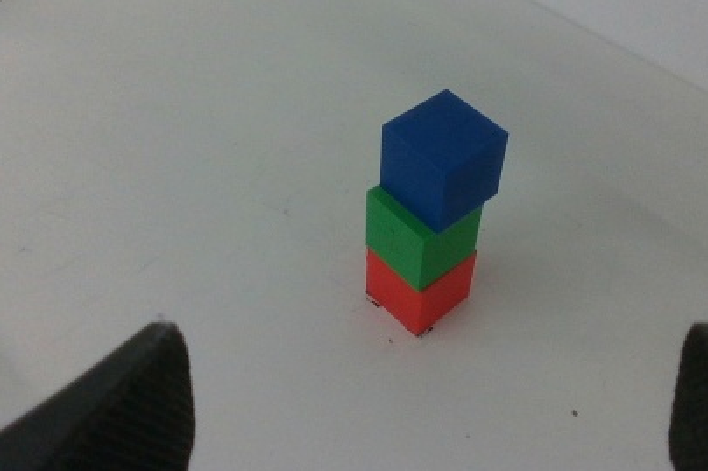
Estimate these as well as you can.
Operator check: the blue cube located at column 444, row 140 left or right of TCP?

Right, no doubt.

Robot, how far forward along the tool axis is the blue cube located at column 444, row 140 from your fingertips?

About 0.300 metres along the axis.

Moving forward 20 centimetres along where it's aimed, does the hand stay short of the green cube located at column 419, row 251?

yep

